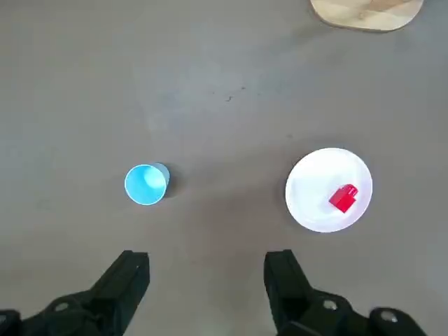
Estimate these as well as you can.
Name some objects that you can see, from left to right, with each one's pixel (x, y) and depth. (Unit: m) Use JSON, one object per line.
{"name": "blue cup", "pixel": [145, 185], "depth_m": 0.566}
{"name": "white plate", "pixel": [310, 184], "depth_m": 0.575}
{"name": "red plastic object", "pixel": [344, 198], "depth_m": 0.562}

